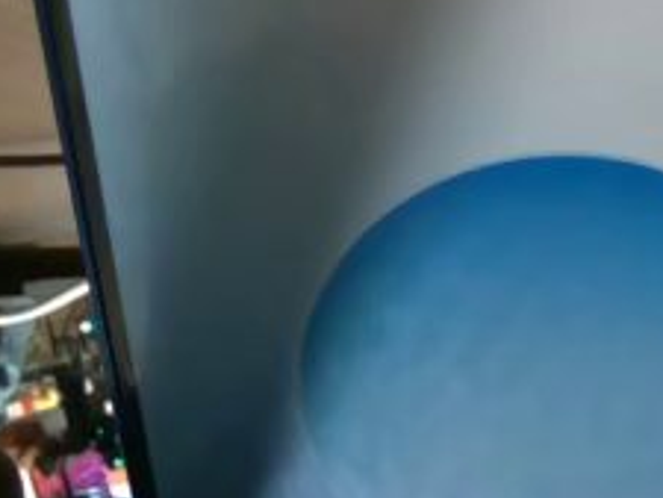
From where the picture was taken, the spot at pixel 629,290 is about 0.07 meters away.
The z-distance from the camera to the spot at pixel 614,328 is 0.07 meters.
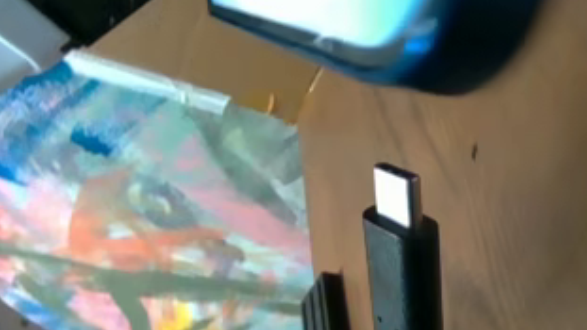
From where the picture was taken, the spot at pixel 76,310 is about 1.27 meters away.
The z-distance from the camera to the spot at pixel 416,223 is 0.08 meters.
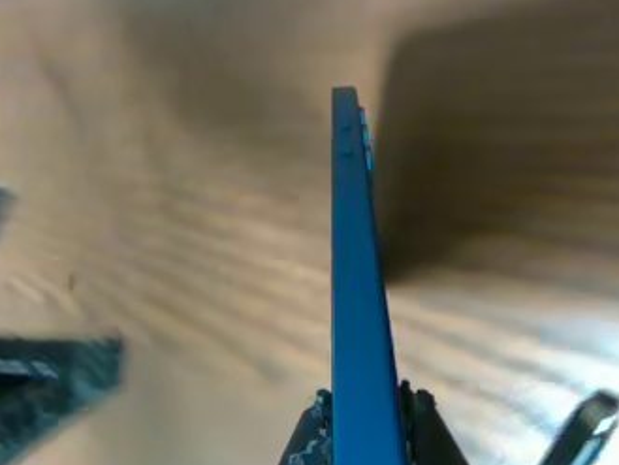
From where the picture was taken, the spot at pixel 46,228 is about 0.41 meters away.
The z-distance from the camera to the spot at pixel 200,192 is 0.28 meters.
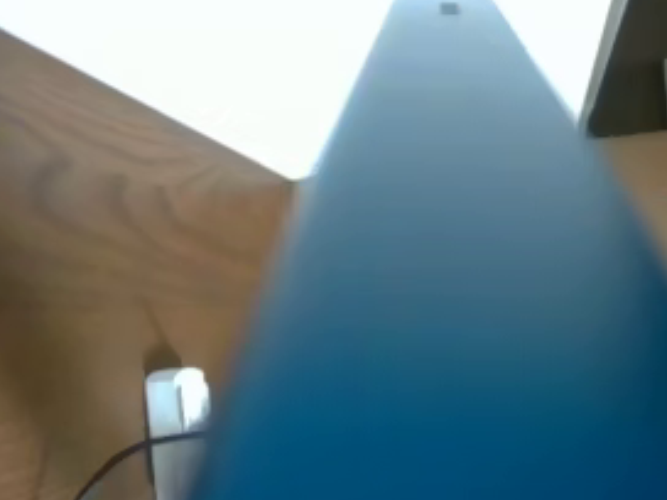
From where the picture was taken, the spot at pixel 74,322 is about 0.52 meters away.
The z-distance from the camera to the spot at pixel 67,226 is 0.53 meters.
